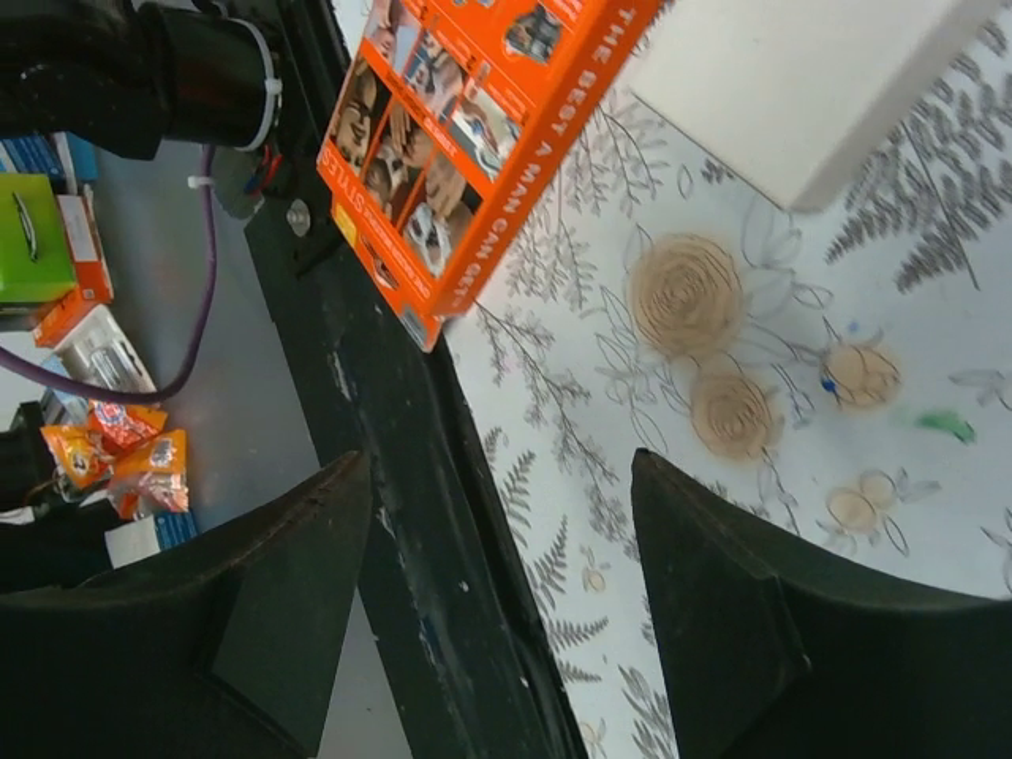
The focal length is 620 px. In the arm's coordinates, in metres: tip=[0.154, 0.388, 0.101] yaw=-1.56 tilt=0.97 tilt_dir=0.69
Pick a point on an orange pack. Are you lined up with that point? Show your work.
Orange pack: at (468, 95)
Going straight down, the gripper lands at: (671, 411)
Offset right in the image ≈ -0.066 m
Offset up in the image ≈ 0.107 m
Image right, in the arm's axes = (cos(yaw), sin(yaw)) = (cos(-1.56), sin(-1.56)) = (0.011, -1.000)
Image up, in the arm's axes = (-sin(yaw), cos(yaw)) = (1.000, 0.011)
Move = offset right * image right + offset up * image up = -0.066 * (0.011, -1.000) + 0.107 * (1.000, 0.011) = (0.106, 0.067) m
New position = tip + move = (0.154, 0.388) + (0.106, 0.067) = (0.260, 0.455) m
Distance to move = sqrt(0.106^2 + 0.067^2) = 0.125 m
Lined up (within 0.02 m)? 0.125 >= 0.02, so no
